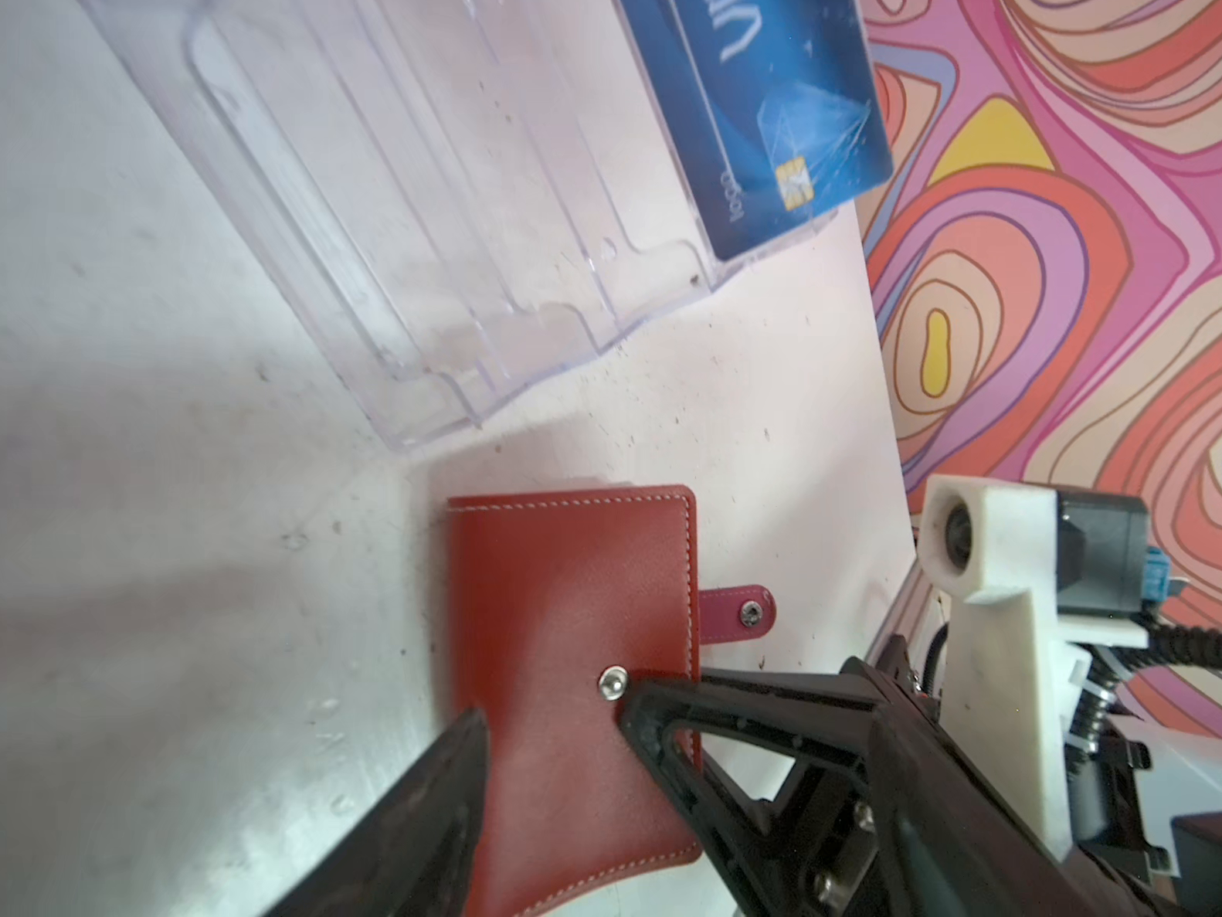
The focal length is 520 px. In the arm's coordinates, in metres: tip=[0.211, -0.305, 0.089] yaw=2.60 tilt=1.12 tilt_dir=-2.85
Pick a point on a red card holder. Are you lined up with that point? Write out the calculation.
Red card holder: at (567, 601)
Going straight down, the gripper lands at: (437, 699)
Error right in the picture ≈ 0.017 m
Error up in the picture ≈ 0.023 m
Picture right, in the arm's axes = (cos(yaw), sin(yaw)) = (cos(2.60), sin(2.60)) = (-0.857, 0.516)
Picture up, in the arm's axes = (-sin(yaw), cos(yaw)) = (-0.516, -0.857)
Move = error right · picture right + error up · picture up = 0.017 · (-0.857, 0.516) + 0.023 · (-0.516, -0.857) = (-0.026, -0.011) m
New position = tip + move = (0.211, -0.305) + (-0.026, -0.011) = (0.185, -0.316) m
Distance to move = √((-0.026)² + (-0.011)²) = 0.028 m
Lined up (within 0.02 m)? 0.028 ≥ 0.02, so no
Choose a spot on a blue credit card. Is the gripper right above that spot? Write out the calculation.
Blue credit card: at (775, 126)
Going straight down, the gripper lands at: (437, 699)
Error right in the picture ≈ 0.025 m
Error up in the picture ≈ 0.140 m
Picture right, in the arm's axes = (cos(yaw), sin(yaw)) = (cos(2.60), sin(2.60)) = (-0.857, 0.516)
Picture up, in the arm's axes = (-sin(yaw), cos(yaw)) = (-0.516, -0.857)
Move = error right · picture right + error up · picture up = 0.025 · (-0.857, 0.516) + 0.140 · (-0.516, -0.857) = (-0.094, -0.107) m
New position = tip + move = (0.211, -0.305) + (-0.094, -0.107) = (0.117, -0.412) m
Distance to move = √((-0.094)² + (-0.107)²) = 0.142 m
Lined up (within 0.02 m)? 0.142 ≥ 0.02, so no
